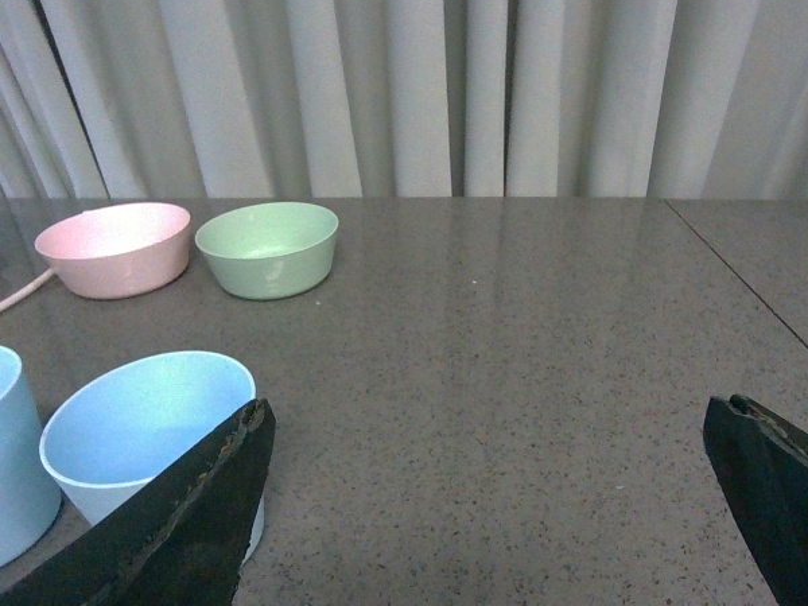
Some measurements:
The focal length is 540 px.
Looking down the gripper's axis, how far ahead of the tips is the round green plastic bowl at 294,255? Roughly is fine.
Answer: 288 mm.
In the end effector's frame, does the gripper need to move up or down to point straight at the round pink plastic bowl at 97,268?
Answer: Down.
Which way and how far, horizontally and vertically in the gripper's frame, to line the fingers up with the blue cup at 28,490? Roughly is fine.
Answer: 186 mm left, 125 mm down.
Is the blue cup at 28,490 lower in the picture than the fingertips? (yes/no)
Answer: Yes.
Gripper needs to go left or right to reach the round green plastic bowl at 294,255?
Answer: Left.
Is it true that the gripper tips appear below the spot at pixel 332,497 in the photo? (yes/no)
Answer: No.
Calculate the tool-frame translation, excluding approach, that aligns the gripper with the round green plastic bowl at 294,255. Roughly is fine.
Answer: 113 mm left, 111 mm down.
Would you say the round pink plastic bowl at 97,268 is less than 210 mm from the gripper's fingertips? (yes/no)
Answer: No.
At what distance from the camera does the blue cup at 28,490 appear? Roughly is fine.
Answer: 235 mm.
